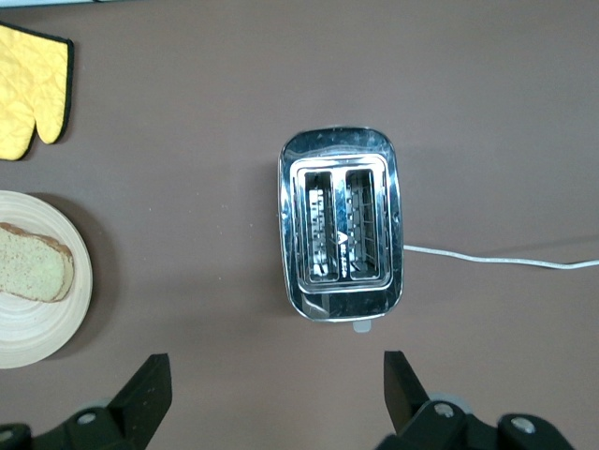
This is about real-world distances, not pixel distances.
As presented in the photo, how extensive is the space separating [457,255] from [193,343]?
0.495 m

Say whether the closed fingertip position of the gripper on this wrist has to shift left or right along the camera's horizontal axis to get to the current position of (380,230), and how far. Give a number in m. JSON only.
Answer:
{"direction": "right", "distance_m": 0.110}

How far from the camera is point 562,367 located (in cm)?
64.3

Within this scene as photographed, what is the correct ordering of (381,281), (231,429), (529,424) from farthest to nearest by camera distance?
(231,429) → (381,281) → (529,424)

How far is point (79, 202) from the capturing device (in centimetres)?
64.3

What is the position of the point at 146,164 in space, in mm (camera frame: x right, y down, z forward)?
(-274, -109, 637)

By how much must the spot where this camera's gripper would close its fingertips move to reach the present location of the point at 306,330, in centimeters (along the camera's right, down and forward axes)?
(1.9, 12.5, 48.1)

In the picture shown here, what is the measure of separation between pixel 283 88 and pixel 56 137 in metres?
0.403

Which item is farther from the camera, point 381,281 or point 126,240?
point 126,240

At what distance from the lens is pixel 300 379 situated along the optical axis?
649mm

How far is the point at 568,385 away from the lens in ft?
2.112

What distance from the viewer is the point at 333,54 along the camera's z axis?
62.5 cm

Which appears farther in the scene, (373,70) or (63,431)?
(373,70)

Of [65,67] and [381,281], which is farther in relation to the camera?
[65,67]

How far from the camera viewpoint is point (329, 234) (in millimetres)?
496

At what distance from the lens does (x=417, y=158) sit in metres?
0.631

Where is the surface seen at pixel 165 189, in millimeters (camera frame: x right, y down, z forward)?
(-241, -65, 638)

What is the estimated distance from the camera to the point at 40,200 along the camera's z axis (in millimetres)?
643

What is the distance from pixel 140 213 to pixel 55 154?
0.185m

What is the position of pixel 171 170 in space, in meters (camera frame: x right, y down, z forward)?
(-0.229, -0.099, 0.636)

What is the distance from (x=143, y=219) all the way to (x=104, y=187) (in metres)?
0.091

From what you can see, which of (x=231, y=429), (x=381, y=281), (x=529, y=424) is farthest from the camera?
(x=231, y=429)

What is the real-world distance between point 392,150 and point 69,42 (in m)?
0.585

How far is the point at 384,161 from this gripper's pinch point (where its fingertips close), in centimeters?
34.0

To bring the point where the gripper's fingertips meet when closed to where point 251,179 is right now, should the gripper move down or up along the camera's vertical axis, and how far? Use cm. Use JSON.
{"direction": "up", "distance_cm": 14.2}

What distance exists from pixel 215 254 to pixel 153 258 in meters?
0.112

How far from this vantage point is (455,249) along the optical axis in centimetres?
63.6
